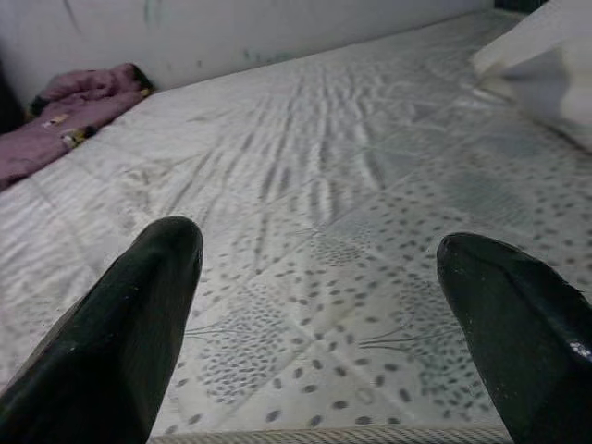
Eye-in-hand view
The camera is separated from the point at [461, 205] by 15.1 inches.
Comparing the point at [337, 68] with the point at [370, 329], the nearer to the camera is the point at [370, 329].
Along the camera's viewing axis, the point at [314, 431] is 8.8 inches out.
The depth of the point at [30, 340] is 14.2 inches.
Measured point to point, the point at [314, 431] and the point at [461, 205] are 10.4 inches apart.
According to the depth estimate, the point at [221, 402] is 10.0 inches from the camera.
